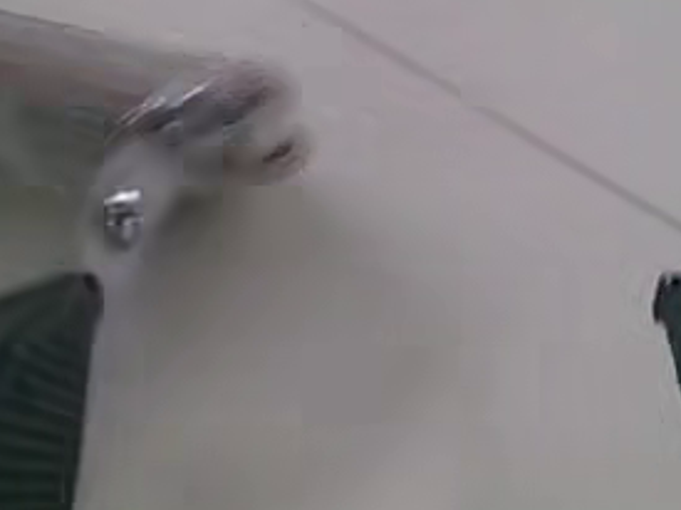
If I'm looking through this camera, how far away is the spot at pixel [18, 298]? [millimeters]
approximately 84 millimeters
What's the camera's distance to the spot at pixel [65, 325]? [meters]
approximately 0.084 meters
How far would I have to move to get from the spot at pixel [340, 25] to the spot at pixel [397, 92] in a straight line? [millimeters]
approximately 32 millimeters
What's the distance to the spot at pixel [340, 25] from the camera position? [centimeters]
approximately 28.9 centimeters
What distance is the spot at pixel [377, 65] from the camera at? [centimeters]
approximately 28.0 centimeters
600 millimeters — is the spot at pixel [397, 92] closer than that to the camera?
yes
